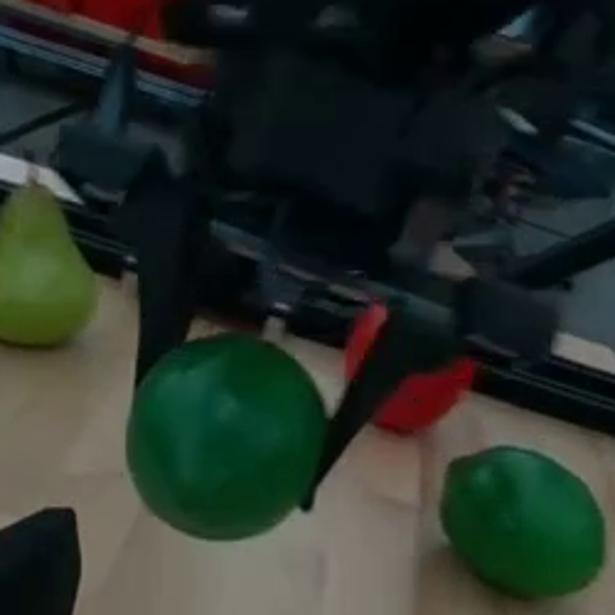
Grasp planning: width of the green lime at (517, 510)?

Probably around 7.8cm.

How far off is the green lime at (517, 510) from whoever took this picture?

The camera is 37.8cm from the green lime at (517, 510).

